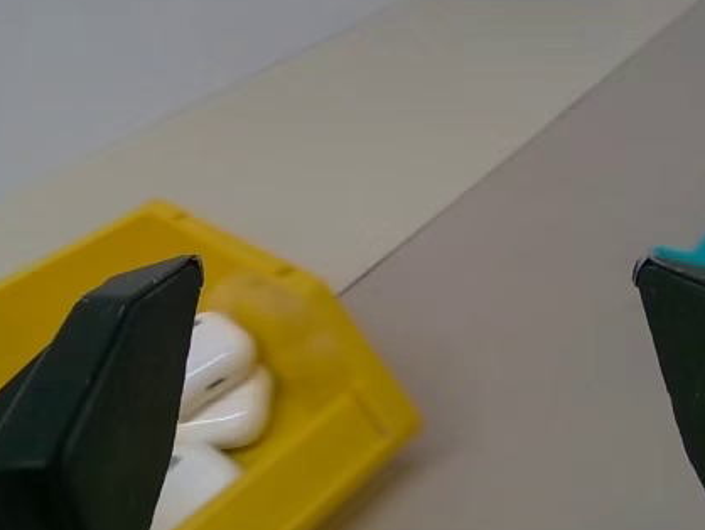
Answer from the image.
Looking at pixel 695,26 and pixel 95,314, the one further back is pixel 695,26.
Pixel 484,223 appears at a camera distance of 0.377 m.
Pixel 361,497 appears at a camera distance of 0.239 m.
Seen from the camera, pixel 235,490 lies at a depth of 0.201 m.
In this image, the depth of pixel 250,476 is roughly 0.204 m.
